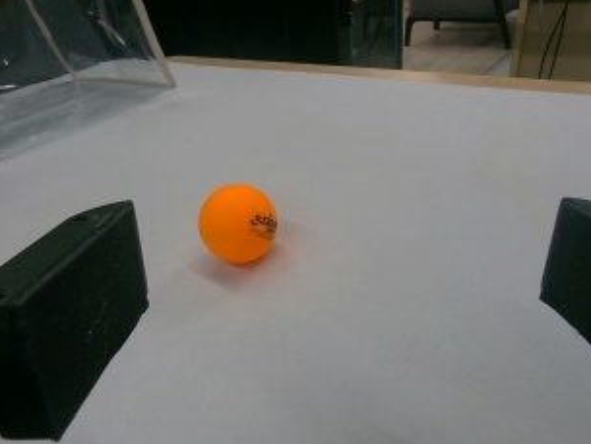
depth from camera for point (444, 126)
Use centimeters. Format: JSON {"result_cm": 32.9}
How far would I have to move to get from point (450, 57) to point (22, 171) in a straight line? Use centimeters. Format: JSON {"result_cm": 265.3}
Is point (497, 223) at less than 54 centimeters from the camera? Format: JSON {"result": true}
